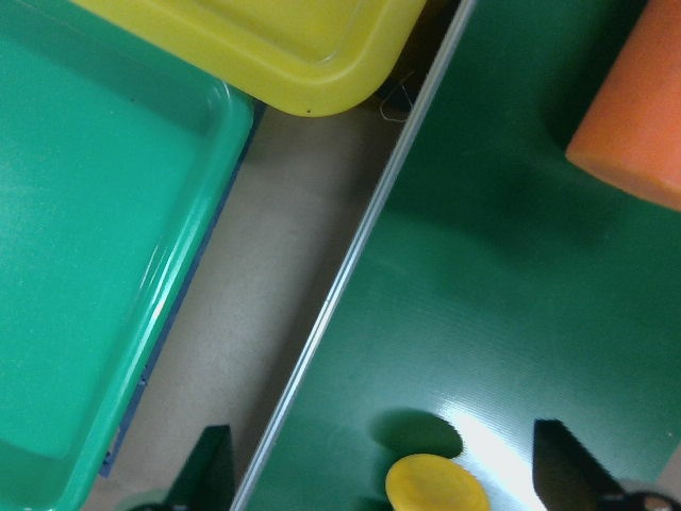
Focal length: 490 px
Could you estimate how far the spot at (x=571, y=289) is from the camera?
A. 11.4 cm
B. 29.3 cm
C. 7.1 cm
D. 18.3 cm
D
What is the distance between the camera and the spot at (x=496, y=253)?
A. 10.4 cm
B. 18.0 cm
B
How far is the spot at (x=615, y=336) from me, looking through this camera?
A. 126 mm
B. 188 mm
B
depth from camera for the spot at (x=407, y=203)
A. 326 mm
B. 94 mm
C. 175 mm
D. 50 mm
C
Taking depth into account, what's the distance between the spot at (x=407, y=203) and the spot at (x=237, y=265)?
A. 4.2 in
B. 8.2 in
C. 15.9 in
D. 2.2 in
A
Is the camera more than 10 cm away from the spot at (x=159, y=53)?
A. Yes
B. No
A
